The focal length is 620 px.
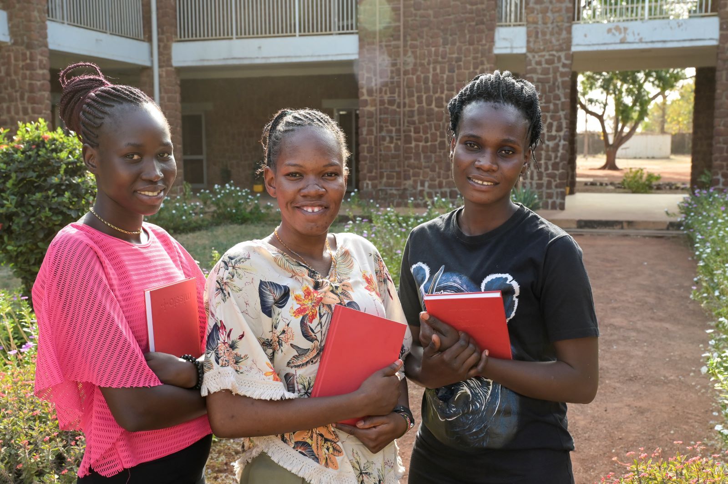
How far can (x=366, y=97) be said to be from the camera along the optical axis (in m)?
13.1

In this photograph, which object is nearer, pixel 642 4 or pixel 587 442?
pixel 587 442

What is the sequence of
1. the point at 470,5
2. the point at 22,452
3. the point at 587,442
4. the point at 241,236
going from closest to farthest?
the point at 22,452 < the point at 587,442 < the point at 241,236 < the point at 470,5

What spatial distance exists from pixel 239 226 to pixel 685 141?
1526 inches

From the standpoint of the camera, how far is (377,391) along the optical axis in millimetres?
1488

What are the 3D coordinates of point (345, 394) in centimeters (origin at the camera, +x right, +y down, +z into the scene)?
(-4, 36, 146)

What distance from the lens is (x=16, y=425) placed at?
2652mm

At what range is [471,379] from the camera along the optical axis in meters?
1.67

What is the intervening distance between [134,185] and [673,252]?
9031mm

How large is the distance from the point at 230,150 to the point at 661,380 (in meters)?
14.3

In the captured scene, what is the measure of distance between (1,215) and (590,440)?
4291 mm

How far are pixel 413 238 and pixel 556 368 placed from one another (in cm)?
55

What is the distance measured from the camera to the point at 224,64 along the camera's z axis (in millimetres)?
13344

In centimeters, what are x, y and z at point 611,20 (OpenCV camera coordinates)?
(460, -413, 1161)

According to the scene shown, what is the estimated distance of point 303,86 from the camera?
16.5 m

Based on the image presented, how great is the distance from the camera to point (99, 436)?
147cm

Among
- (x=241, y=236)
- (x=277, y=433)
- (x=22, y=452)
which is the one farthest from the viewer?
(x=241, y=236)

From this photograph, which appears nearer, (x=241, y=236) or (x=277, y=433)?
(x=277, y=433)

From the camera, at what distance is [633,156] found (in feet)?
142

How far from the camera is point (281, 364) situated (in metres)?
1.46

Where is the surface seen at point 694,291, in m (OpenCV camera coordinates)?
(3.57, 0.53, 6.77)

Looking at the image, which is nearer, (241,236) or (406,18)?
(241,236)

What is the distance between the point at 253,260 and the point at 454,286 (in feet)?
1.82
